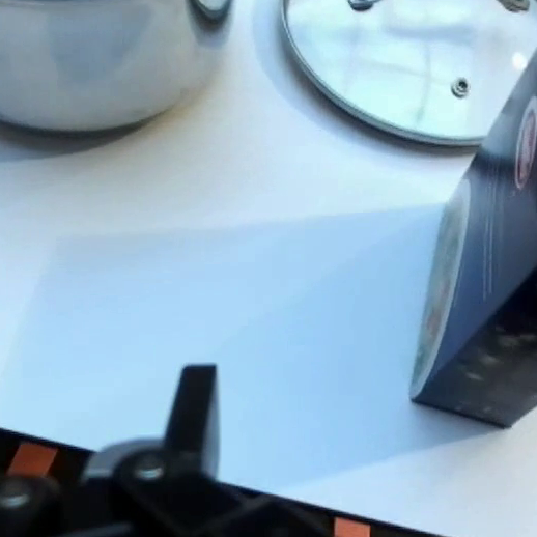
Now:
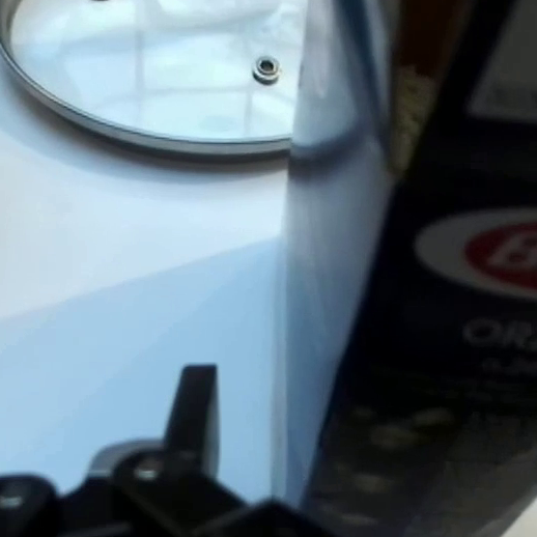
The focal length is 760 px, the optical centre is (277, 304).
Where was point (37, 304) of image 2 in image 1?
[292, 217]
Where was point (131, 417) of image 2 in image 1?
[340, 298]
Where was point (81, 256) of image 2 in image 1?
[320, 191]
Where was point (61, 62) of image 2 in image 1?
[321, 46]
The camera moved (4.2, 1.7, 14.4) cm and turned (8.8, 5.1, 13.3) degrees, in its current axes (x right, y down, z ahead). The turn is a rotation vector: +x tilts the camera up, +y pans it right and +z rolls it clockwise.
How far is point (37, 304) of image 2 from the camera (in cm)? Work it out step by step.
Same point in image 1: (292, 217)
Lens distortion: small
Without the rotation = (292, 217) rotated by (-8.8, -5.1, -13.3) degrees = (218, 340)
Disparity in x = 218 - 37 = 181 px
Pixels from centre = 218 - 277 = -59 px
Depth = (focal length × move right - pixels from centre × move ahead) / disparity = (760 × 4.2 - (-59) × 14.4) / 181 = (3192 - (-849.6)) / 181 = 4041.6 / 181 = 22.3 cm
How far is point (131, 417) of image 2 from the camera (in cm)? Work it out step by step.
Same point in image 1: (340, 298)
Lens distortion: small
Without the rotation = (340, 298) rotated by (-8.8, -5.1, -13.3) degrees = (283, 408)
Disparity in x = 283 - 131 = 152 px
Pixels from centre = 283 - 277 = 6 px
Depth = (focal length × move right - pixels from centre × move ahead) / disparity = (760 × 4.2 - 6 × 14.4) / 152 = (3192 - 86.4) / 152 = 3105.6 / 152 = 20.4 cm
